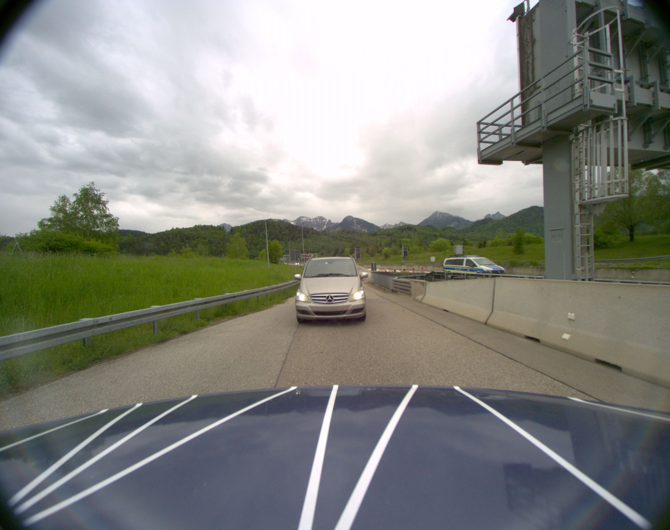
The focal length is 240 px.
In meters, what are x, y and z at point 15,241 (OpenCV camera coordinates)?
(-19.59, -1.61, 14.35)

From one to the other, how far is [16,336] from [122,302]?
99.6 inches

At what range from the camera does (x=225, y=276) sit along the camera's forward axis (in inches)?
570

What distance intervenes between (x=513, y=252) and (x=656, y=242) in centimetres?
1815

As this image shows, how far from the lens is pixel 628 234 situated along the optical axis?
3630 centimetres

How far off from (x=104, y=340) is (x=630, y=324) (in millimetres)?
8130

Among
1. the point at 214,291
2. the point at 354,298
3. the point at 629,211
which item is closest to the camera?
the point at 354,298

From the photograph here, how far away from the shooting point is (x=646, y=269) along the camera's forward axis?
14363mm

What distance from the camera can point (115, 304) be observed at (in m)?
6.94

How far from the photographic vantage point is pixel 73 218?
3003 centimetres

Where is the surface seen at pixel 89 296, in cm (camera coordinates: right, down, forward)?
(-719, 83, 685)

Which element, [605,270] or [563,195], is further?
[605,270]

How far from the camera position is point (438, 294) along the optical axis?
8077mm

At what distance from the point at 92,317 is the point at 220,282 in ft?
23.1

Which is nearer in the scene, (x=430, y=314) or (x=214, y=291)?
(x=430, y=314)

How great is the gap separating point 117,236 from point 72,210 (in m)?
5.37

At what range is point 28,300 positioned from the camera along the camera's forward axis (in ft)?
18.2

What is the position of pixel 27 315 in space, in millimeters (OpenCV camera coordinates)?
(-7142, 1101, 5438)

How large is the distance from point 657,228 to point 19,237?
62.4 meters

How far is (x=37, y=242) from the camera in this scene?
14.3 meters

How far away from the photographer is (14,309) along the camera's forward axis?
5312 millimetres

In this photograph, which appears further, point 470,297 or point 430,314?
point 430,314

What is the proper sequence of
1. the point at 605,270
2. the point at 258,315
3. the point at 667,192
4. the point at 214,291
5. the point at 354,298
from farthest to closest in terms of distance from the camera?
the point at 667,192 → the point at 605,270 → the point at 214,291 → the point at 258,315 → the point at 354,298
